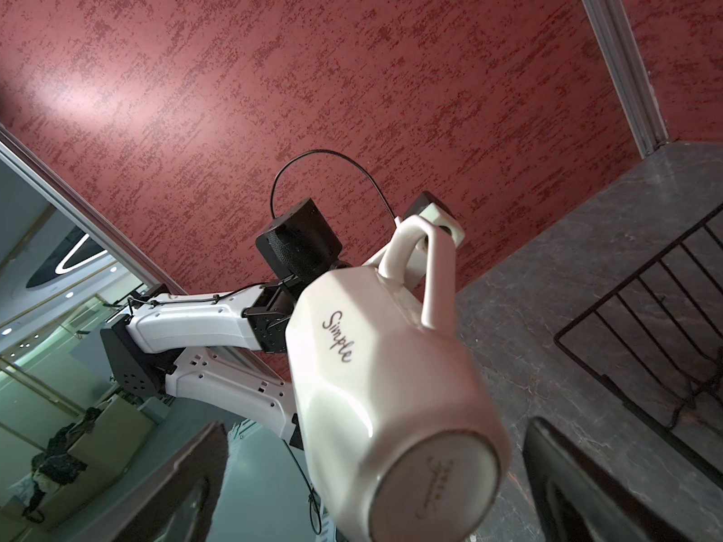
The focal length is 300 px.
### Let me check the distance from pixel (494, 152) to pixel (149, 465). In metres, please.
Roughly 4.447 m.

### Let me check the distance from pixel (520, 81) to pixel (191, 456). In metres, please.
Roughly 0.726 m.

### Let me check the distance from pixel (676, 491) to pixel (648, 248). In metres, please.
Roughly 0.315 m.

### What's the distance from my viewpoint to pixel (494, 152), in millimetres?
Roughly 628 mm from the viewpoint.

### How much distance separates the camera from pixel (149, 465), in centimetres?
I'd estimate 347.2 cm.

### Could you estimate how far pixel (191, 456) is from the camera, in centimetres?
The camera is 8.3 cm from pixel (191, 456).

